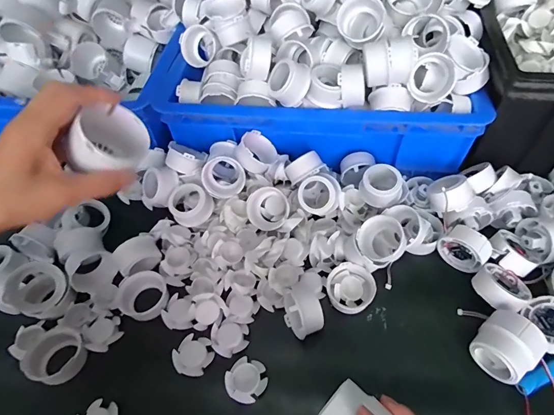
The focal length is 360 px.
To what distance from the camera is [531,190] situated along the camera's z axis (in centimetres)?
45.5

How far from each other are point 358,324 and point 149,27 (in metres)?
0.55

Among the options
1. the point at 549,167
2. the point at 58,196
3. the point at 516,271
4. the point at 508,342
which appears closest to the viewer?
the point at 58,196

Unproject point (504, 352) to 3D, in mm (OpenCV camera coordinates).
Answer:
(215, 137, 329)

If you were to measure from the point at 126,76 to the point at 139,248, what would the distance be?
1.163ft

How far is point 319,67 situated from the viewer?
0.43 metres

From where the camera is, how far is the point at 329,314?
1.357 ft

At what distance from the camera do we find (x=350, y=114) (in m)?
0.43

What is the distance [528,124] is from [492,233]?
0.496ft

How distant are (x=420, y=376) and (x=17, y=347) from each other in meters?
0.42

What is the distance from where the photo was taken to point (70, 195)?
28.6 cm

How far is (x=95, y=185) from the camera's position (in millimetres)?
296

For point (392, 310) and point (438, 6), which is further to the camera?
point (438, 6)

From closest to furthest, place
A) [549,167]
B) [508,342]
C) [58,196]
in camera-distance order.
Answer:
[58,196]
[508,342]
[549,167]

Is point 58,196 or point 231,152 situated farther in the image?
point 231,152

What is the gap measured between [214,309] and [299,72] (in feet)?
0.94

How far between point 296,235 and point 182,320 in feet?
0.54

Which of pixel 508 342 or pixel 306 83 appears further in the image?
pixel 306 83

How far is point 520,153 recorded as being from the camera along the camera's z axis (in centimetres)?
46.2

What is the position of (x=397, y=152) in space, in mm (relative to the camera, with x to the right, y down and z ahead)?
(162, -73, 473)

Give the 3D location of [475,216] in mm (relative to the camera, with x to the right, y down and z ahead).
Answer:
(245, 12, 432)

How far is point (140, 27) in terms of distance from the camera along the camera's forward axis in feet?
1.94

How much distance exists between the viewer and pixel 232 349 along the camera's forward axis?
15.17 inches
